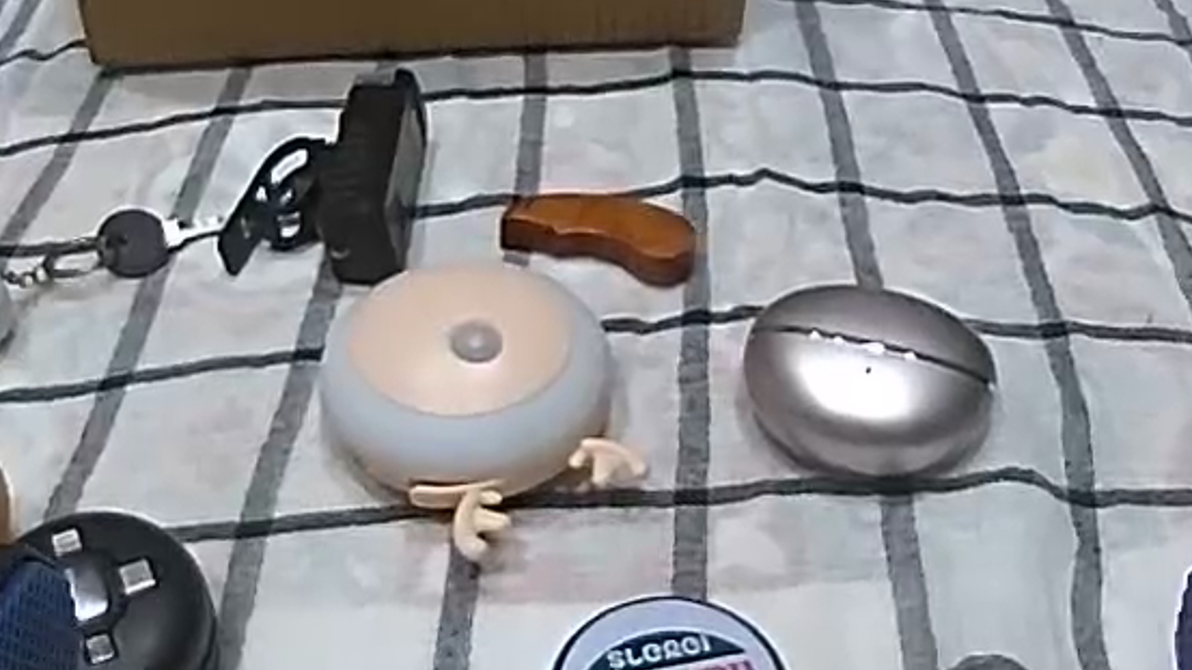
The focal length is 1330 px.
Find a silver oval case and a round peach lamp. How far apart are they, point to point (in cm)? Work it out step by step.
Silver oval case: at (867, 382), depth ≈ 31.2 cm
Round peach lamp: at (466, 388), depth ≈ 29.9 cm
Difference in the image plane ≈ 9.4 cm
Depth difference = 31.2 - 29.9 = 1.3 cm
Straight-line distance = √(difference in the image plane² + depth difference²) = √(9.4² + 1.3²) = 9.5 cm
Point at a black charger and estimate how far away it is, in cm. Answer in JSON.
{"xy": [369, 173], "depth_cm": 36.7}
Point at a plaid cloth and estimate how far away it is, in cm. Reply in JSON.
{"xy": [1145, 194], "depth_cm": 40.9}
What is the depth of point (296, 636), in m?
0.276
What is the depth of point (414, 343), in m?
0.307
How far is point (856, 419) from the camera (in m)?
0.308
